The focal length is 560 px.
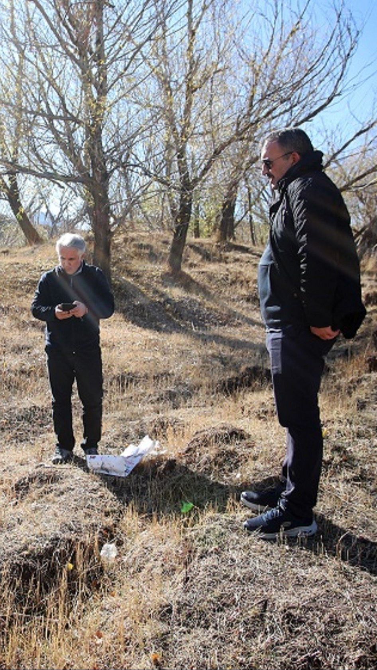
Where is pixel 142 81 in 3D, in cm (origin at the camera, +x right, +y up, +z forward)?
(-89, 494, 1089)

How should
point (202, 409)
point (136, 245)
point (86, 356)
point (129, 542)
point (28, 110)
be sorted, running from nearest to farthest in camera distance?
1. point (129, 542)
2. point (86, 356)
3. point (202, 409)
4. point (28, 110)
5. point (136, 245)

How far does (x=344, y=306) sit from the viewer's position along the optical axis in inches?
111

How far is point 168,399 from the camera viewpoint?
7434 millimetres

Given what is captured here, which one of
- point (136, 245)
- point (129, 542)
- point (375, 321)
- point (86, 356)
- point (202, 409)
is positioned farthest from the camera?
point (136, 245)

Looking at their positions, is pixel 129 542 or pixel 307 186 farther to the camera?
pixel 129 542

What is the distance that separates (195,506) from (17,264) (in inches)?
492

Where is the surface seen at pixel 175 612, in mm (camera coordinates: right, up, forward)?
(-61, -1301, 2625)

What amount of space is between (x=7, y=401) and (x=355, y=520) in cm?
486

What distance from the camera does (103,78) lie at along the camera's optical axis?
35.2ft

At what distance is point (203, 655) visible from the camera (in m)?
2.37

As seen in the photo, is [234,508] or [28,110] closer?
[234,508]

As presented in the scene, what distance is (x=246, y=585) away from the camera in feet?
9.00

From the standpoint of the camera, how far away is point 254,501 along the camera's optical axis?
3.52 metres

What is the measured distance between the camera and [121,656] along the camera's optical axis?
2.38 m

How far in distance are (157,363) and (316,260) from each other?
6.46m

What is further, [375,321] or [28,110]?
[375,321]

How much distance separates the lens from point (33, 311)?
4.47m

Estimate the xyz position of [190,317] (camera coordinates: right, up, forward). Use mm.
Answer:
(44, 416, 13617)

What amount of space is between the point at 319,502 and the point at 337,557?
675mm

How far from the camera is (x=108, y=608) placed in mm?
2760

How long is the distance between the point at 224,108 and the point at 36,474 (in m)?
10.5

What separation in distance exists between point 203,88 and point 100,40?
2.62 m
